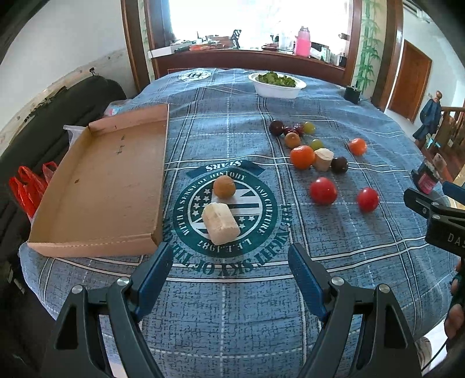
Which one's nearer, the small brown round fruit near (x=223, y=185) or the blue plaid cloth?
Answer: the blue plaid cloth
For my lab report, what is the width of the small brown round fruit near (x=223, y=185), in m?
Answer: approx. 0.025 m
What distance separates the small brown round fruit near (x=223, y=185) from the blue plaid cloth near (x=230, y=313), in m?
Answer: approx. 0.131 m
